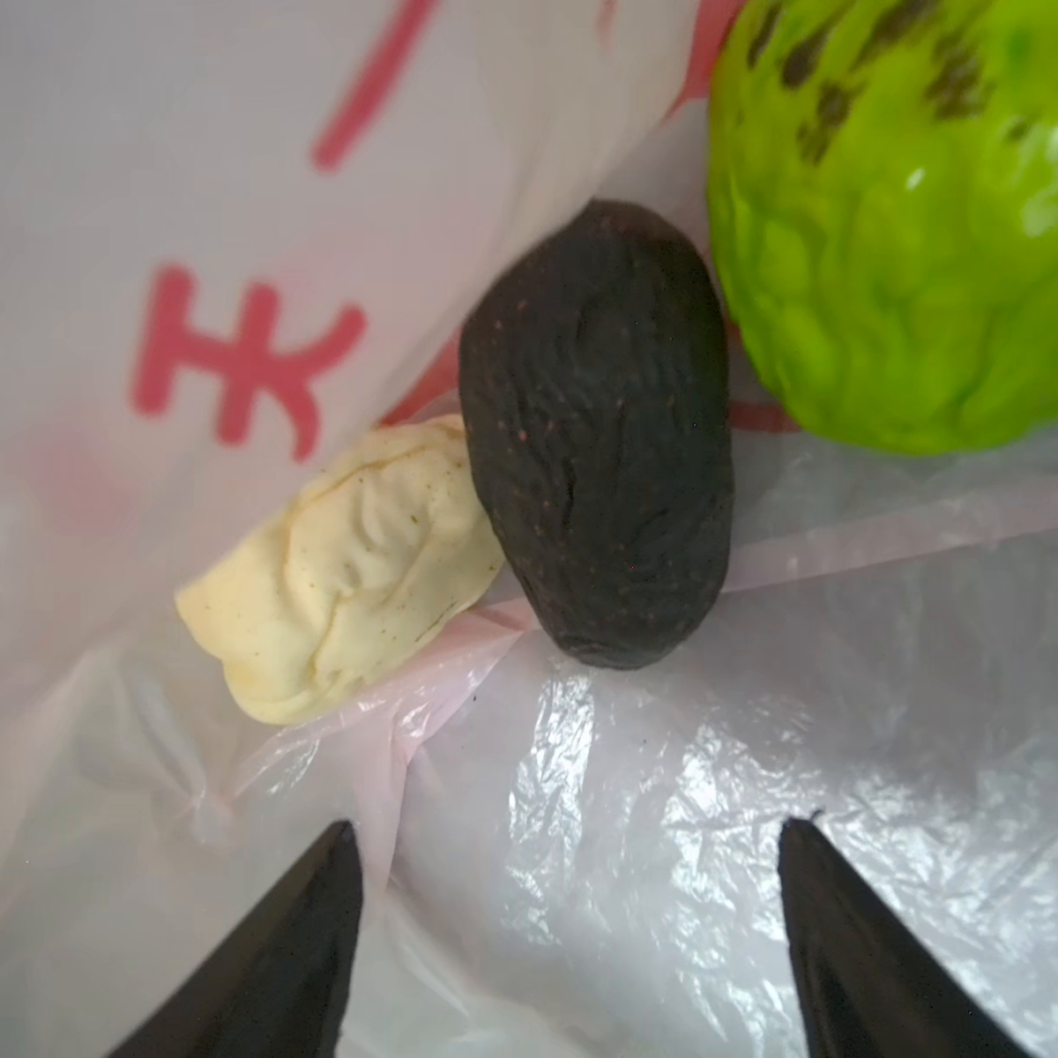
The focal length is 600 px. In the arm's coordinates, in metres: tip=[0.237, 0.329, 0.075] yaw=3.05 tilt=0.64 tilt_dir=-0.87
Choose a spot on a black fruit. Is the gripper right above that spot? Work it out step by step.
Black fruit: at (592, 343)
Where the gripper would land: (675, 724)
Offset right in the image ≈ 0.002 m
Offset up in the image ≈ 0.076 m
Image right, in the arm's axes = (cos(yaw), sin(yaw)) = (cos(3.05), sin(3.05)) = (-0.996, 0.091)
Image up, in the arm's axes = (-sin(yaw), cos(yaw)) = (-0.091, -0.996)
Move = offset right × image right + offset up × image up = 0.002 × (-0.996, 0.091) + 0.076 × (-0.091, -0.996) = (-0.009, -0.076) m
Goal = tip + move = (0.237, 0.329) + (-0.009, -0.076) = (0.228, 0.253) m
Distance to move = √((-0.009)² + (-0.076)²) = 0.077 m
Lined up (within 0.02 m)? 0.077 ≥ 0.02, so no
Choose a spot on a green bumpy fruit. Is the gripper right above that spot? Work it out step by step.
Green bumpy fruit: at (997, 178)
Where the gripper would land: (675, 724)
Offset right in the image ≈ 0.054 m
Offset up in the image ≈ 0.083 m
Image right, in the arm's axes = (cos(yaw), sin(yaw)) = (cos(3.05), sin(3.05)) = (-0.996, 0.091)
Image up, in the arm's axes = (-sin(yaw), cos(yaw)) = (-0.091, -0.996)
Move = offset right × image right + offset up × image up = 0.054 × (-0.996, 0.091) + 0.083 × (-0.091, -0.996) = (-0.061, -0.078) m
Goal = tip + move = (0.237, 0.329) + (-0.061, -0.078) = (0.176, 0.251) m
Distance to move = √((-0.061)² + (-0.078)²) = 0.099 m
Lined up (within 0.02 m)? 0.099 ≥ 0.02, so no
